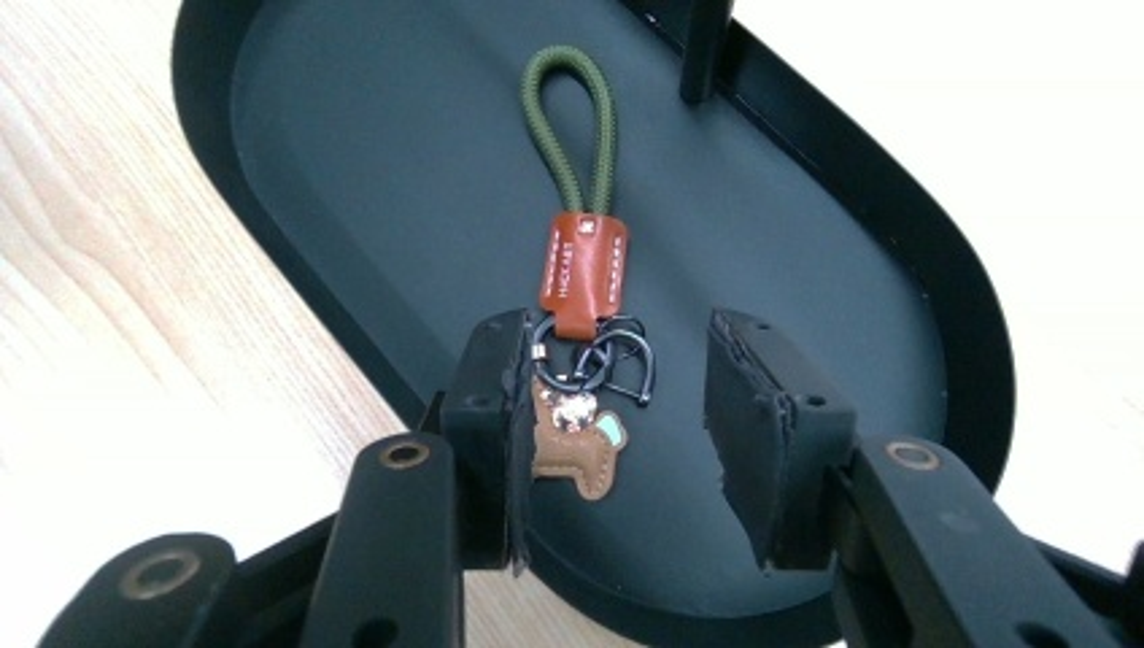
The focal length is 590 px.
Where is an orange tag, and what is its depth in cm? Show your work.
Pixel: (581, 287)
Opposite edges: (576, 340), (589, 213)
Span in pixels = √((589 − 576)² + (340 − 213)²) = 128 px
Actual span ≈ 4.1 cm
Depth = focal length × actual span / span in pixels = 590 × 4.1 / 128 = 18.9 cm
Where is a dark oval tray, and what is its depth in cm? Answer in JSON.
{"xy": [346, 98], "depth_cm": 21.6}
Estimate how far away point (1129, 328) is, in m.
0.18
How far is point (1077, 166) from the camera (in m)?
0.19
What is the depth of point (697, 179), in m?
0.20
